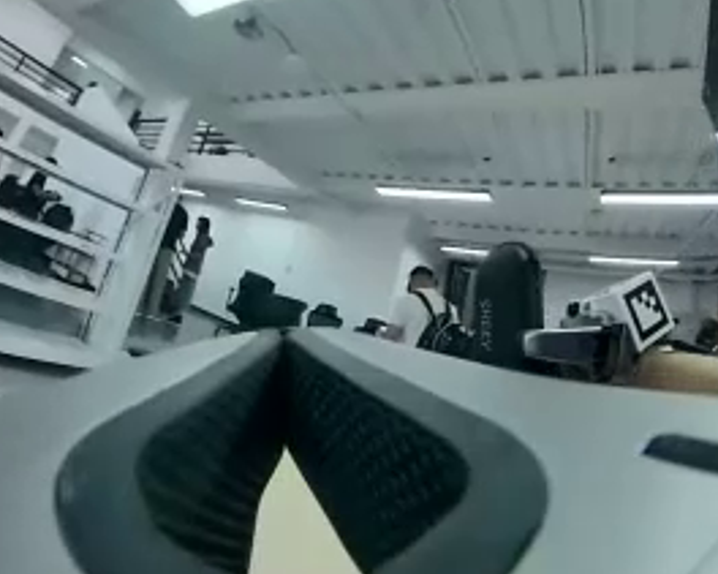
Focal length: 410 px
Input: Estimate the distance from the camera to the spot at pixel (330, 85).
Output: about 3.15m
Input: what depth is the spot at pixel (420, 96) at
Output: about 2.94m
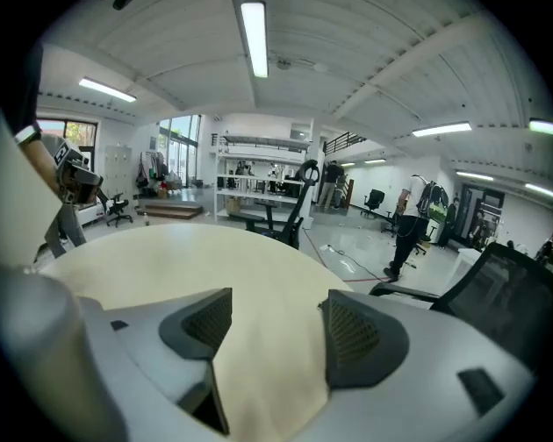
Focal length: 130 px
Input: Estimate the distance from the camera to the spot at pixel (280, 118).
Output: about 7.24m
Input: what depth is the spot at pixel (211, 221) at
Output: about 2.82m
